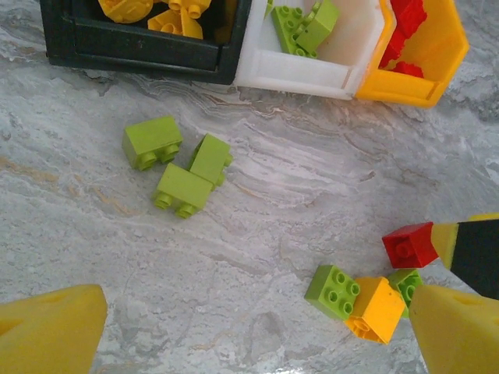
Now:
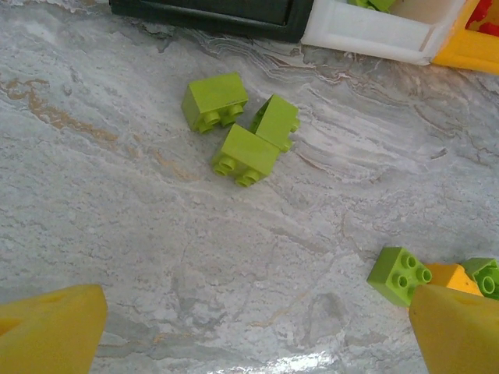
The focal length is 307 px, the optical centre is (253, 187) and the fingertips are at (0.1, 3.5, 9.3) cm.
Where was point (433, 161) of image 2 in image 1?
[362, 183]
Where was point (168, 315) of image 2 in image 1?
[110, 346]
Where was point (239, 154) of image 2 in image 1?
[174, 190]
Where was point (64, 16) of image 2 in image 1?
[3, 65]
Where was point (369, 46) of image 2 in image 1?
[296, 86]
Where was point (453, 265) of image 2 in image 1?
[379, 278]
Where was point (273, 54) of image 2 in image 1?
[211, 93]
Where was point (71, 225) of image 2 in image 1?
[10, 266]
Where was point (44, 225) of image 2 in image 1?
out of view
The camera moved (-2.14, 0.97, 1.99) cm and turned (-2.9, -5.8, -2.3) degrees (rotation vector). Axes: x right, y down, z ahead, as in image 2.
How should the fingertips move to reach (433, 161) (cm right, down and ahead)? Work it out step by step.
Match in image 1: (362, 183)
Lens distortion: small
Without the rotation = (362, 183) rotated by (2.9, 5.8, 2.3) degrees = (399, 172)
Shift in x = 399 - 433 = -34 px
Pixels from centre = 399 - 253 = 146 px
Depth = (focal length * move right - pixels from centre * move ahead) / shift = (307 * (-2.14) - 146 * 1.99) / (-34) = (-656.98 - 290.54) / (-34) = -947.52 / (-34) = 27.9 cm
Right of the camera = (x - centre x) * depth / focal length = (433 - 253) * 27.9 / 307 = 16.4 cm
Down from the camera = (y - centre y) * depth / focal length = (161 - 187) * 27.9 / 307 = -2.4 cm
Offset = (right, down, depth) - fingertips = (16.4, -2.4, 27.9) - (0.1, 3.5, 9.3) = (16.3, -5.9, 18.6) cm
Would the fingertips close on that exact spot? no
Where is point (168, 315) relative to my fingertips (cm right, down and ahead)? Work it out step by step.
Match in image 1: (110, 346)
Lens distortion: small
Without the rotation = (110, 346) rotated by (2.9, 5.8, 2.3) degrees = (144, 316)
Shift in x = 144 - 168 = -24 px
Pixels from centre = 144 - 253 = -109 px
Depth = (focal length * move right - pixels from centre * move ahead) / shift = (307 * (-2.14) - (-109) * 1.99) / (-24) = (-656.98 - (-216.91)) / (-24) = -440.07 / (-24) = 18.3 cm
Right of the camera = (x - centre x) * depth / focal length = (168 - 253) * 18.3 / 307 = -5.1 cm
Down from the camera = (y - centre y) * depth / focal length = (315 - 187) * 18.3 / 307 = 7.6 cm
Offset = (right, down, depth) - fingertips = (-5.1, 7.6, 18.3) - (0.1, 3.5, 9.3) = (-5.2, 4.1, 9.0) cm
Would the fingertips close on that exact spot? no
